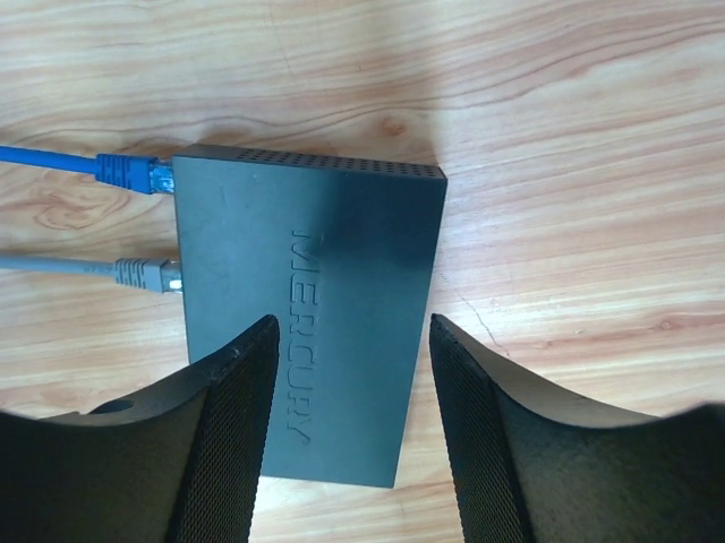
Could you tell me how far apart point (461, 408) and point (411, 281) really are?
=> It's about 70 millimetres.
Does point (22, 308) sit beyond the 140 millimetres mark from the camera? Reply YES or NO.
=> YES
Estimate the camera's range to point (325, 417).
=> Its depth is about 203 millimetres.
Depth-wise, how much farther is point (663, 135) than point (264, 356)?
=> by 43 millimetres
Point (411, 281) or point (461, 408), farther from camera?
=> I think point (411, 281).
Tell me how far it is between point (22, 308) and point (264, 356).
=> roughly 162 millimetres
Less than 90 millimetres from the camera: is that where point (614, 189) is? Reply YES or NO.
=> NO
